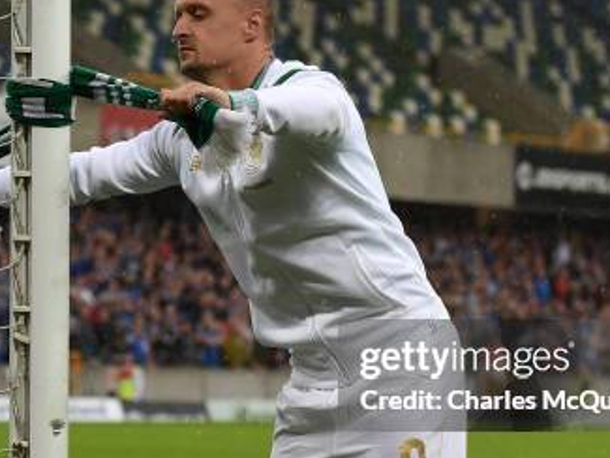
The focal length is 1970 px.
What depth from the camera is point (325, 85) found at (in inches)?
154

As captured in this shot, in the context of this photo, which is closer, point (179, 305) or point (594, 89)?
point (179, 305)

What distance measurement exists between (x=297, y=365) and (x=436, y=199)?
2769 centimetres

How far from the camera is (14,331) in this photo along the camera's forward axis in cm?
429

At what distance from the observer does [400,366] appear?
415 cm

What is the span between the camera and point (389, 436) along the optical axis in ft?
13.5

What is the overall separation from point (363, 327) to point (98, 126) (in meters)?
23.6

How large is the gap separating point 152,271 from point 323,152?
24.4 meters

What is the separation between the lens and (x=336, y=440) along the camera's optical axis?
412 cm

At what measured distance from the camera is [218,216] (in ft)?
14.1

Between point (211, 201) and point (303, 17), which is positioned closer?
point (211, 201)

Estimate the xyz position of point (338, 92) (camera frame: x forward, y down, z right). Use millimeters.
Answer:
(3905, -269, 67)

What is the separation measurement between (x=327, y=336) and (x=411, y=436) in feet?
0.90

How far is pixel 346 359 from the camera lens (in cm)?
417

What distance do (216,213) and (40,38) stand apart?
1.75 feet

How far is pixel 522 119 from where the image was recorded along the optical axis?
1366 inches

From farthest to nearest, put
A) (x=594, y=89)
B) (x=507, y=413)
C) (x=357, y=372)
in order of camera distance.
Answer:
(x=594, y=89), (x=507, y=413), (x=357, y=372)

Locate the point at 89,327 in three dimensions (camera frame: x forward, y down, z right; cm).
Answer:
(2688, 135, -295)

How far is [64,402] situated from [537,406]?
46.6ft

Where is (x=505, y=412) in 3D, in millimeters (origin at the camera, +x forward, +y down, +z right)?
(16615, 1539, 1687)

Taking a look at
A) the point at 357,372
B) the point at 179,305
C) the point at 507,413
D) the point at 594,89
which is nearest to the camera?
the point at 357,372

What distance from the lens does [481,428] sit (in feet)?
75.7
